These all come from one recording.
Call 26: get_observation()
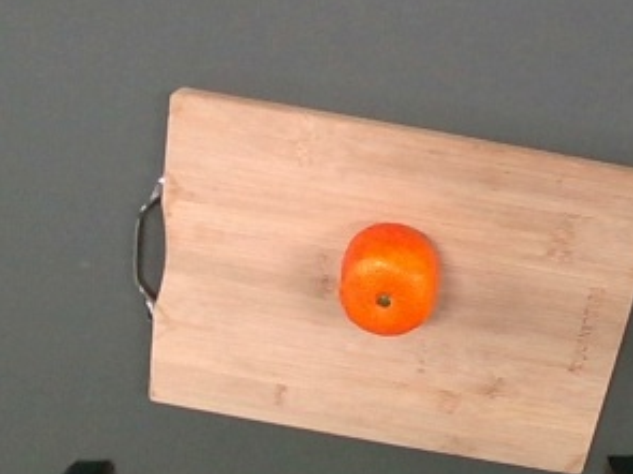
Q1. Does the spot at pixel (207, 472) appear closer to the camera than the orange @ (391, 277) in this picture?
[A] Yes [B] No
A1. [B] No

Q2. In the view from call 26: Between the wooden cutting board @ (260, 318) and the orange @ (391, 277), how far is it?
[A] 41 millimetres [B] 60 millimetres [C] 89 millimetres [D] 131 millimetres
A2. [D] 131 millimetres

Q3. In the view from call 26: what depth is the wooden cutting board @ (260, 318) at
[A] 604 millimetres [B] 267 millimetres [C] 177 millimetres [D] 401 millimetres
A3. [A] 604 millimetres

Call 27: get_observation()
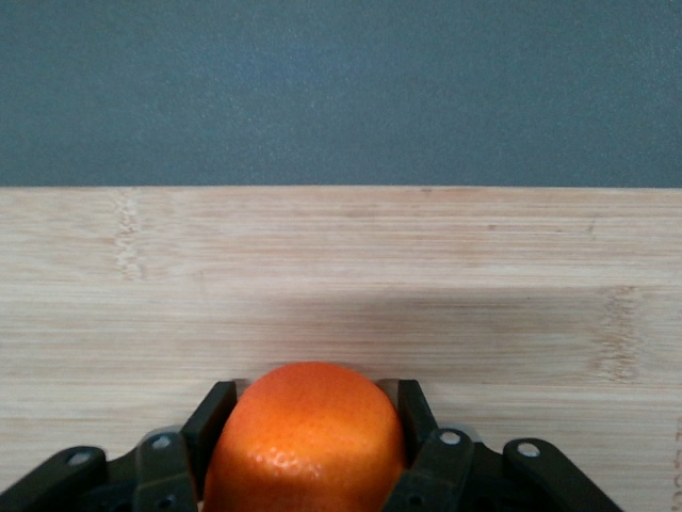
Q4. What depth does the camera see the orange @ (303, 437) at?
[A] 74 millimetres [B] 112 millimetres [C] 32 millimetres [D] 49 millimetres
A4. [B] 112 millimetres

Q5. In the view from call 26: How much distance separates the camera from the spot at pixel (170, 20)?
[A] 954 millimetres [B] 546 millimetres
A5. [B] 546 millimetres

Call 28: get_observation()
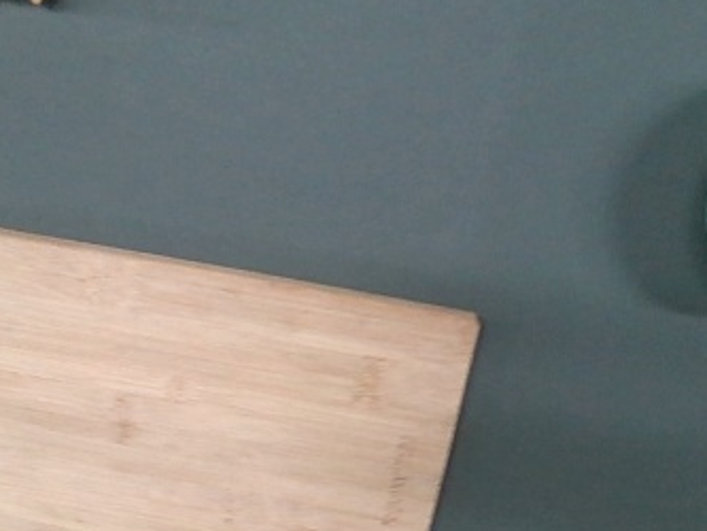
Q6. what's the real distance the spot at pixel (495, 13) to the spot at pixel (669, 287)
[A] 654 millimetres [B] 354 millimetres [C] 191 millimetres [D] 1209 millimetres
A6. [C] 191 millimetres

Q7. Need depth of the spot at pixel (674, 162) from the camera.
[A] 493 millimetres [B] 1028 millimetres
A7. [A] 493 millimetres

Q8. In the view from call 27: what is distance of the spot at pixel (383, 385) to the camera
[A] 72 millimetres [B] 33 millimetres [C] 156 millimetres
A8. [C] 156 millimetres

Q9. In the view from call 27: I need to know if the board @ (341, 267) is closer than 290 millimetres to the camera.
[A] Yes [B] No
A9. [A] Yes

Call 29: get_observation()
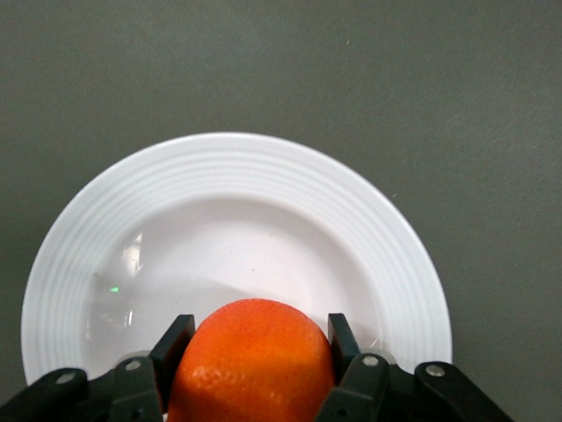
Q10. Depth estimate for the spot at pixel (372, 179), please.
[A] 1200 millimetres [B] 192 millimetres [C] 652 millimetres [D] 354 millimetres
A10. [B] 192 millimetres

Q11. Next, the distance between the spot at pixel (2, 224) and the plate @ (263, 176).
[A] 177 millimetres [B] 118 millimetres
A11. [A] 177 millimetres

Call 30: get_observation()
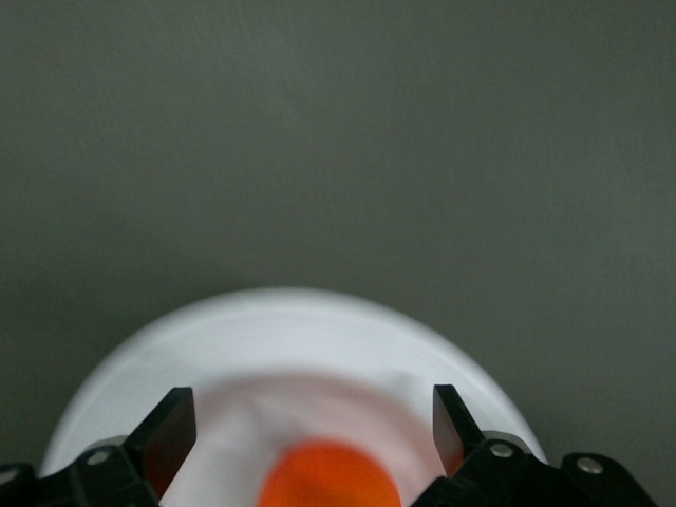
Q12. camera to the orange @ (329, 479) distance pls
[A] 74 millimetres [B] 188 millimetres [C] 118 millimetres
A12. [B] 188 millimetres

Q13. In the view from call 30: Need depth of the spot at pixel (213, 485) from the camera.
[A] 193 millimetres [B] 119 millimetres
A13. [A] 193 millimetres

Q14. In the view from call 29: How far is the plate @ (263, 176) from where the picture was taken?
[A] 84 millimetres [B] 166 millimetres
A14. [B] 166 millimetres

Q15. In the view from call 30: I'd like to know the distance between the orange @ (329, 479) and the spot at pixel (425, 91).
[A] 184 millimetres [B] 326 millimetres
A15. [A] 184 millimetres

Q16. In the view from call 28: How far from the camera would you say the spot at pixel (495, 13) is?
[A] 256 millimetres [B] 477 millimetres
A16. [B] 477 millimetres

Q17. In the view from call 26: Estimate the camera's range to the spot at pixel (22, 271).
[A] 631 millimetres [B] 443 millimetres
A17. [A] 631 millimetres

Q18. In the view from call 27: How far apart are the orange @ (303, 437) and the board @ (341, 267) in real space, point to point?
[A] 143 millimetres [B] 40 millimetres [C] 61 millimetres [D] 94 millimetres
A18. [C] 61 millimetres

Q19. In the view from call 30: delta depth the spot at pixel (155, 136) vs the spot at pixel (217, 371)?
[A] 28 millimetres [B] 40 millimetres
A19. [A] 28 millimetres

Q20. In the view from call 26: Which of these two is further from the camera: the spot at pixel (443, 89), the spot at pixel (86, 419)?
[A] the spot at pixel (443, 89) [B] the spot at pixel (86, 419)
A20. [B] the spot at pixel (86, 419)

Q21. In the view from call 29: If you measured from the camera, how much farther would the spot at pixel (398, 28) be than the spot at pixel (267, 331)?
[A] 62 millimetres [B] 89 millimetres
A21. [A] 62 millimetres

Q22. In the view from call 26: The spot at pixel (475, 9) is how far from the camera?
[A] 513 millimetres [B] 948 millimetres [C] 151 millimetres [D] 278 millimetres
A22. [A] 513 millimetres

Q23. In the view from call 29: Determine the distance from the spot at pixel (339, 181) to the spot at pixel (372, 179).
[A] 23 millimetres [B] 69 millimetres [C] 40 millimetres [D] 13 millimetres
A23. [C] 40 millimetres

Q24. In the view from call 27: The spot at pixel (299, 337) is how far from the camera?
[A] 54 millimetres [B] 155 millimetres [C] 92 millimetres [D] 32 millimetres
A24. [B] 155 millimetres

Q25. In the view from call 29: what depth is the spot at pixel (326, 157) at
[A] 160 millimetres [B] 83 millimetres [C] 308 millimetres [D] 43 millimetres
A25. [A] 160 millimetres

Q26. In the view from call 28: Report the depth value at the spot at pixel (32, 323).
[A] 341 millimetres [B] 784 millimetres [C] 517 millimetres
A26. [C] 517 millimetres

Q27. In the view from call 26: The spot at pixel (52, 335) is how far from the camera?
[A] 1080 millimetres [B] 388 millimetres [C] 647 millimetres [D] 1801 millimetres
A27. [C] 647 millimetres

